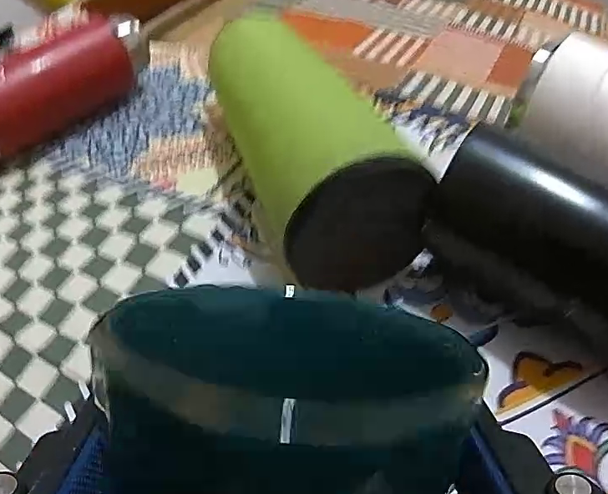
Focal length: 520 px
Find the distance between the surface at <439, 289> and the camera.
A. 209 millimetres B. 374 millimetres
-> A.
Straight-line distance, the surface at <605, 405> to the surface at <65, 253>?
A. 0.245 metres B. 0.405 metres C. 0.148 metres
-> A.
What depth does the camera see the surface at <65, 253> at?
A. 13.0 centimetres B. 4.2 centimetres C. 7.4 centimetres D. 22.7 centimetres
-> D.
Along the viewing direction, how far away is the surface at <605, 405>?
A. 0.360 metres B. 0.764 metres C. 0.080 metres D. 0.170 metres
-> D.
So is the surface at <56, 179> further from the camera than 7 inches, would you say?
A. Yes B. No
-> A.
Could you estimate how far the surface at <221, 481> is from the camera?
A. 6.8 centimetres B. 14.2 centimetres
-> A.
